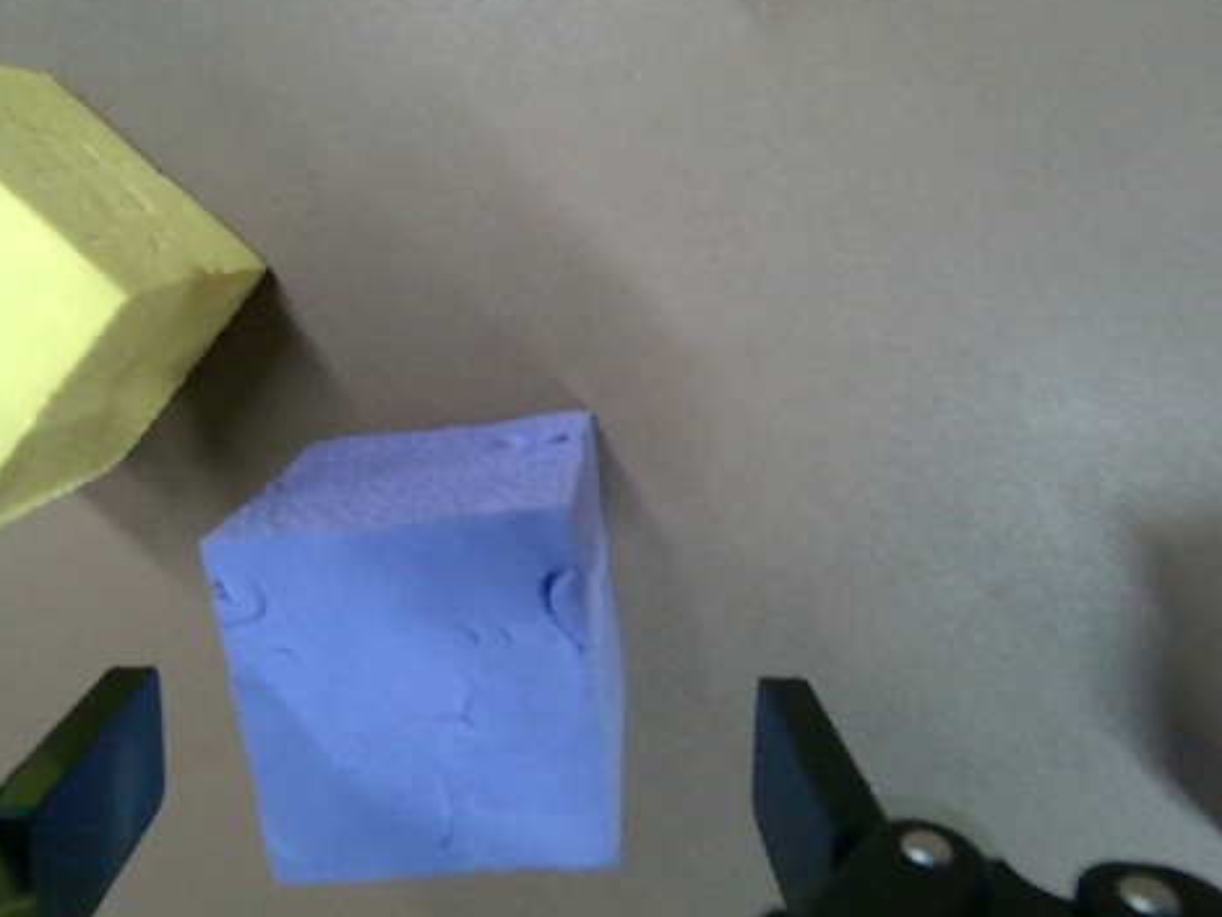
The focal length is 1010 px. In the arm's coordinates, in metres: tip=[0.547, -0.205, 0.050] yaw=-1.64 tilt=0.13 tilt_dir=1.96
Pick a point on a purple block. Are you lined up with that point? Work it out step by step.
Purple block: pixel (415, 603)
Where the gripper would land: (460, 729)
Gap right in the image ≈ -0.006 m
Gap up in the image ≈ 0.023 m
Image right, in the arm's axes = (cos(yaw), sin(yaw)) = (cos(-1.64), sin(-1.64)) = (-0.069, -0.998)
Image up, in the arm's axes = (-sin(yaw), cos(yaw)) = (0.998, -0.069)
Move = gap right × image right + gap up × image up = -0.006 × (-0.069, -0.998) + 0.023 × (0.998, -0.069) = (0.023, 0.004) m
Target = tip + move = (0.547, -0.205) + (0.023, 0.004) = (0.570, -0.201) m
Distance to move = √(0.023² + 0.004²) = 0.023 m
Lined up (within 0.02 m)? 0.023 ≥ 0.02, so no
